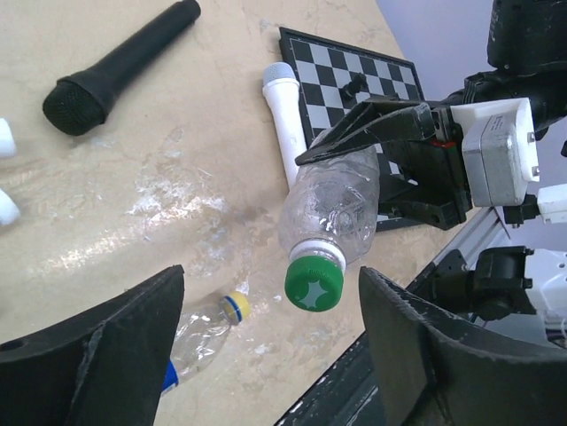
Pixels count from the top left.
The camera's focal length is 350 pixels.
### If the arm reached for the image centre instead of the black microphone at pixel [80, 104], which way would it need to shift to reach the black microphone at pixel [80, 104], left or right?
Left

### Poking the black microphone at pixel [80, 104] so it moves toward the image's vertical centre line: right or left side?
Left

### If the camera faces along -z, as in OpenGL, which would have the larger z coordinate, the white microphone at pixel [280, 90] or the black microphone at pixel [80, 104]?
The black microphone

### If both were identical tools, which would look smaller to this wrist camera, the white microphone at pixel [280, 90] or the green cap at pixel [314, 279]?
The white microphone

